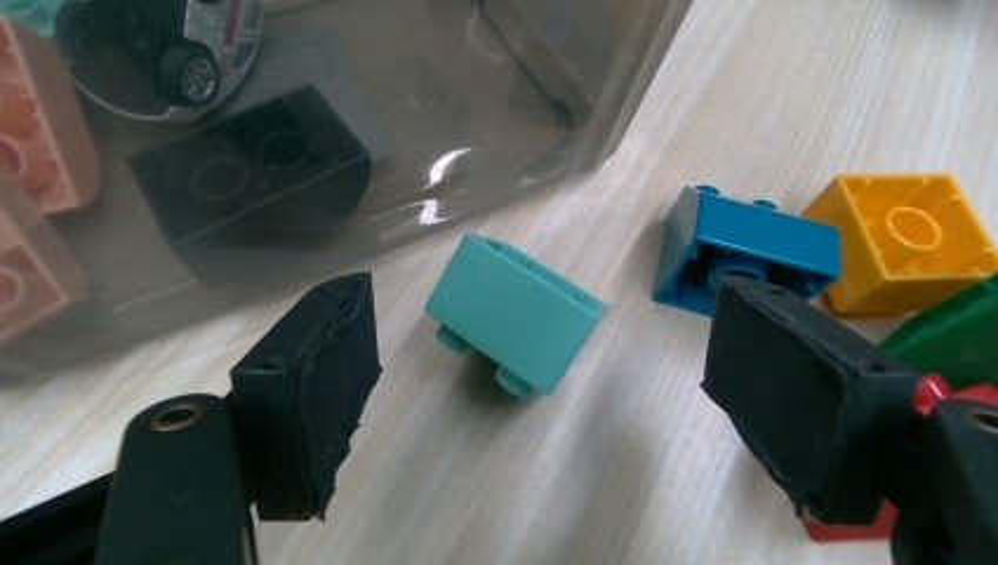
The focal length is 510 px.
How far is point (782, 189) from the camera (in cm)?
16.0
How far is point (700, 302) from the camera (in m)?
0.137
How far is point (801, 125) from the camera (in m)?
0.174
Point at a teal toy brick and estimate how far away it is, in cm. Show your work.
Pixel: (511, 311)
Opposite edges: (443, 277), (573, 357)
Size in pixels = √((573 - 443)² + (357 - 277)²) = 153 px
Actual size ≈ 3.1 cm
Distance from the camera = focal length × actual size / size in pixels = 510 × 3.1 / 153 = 10.3 cm
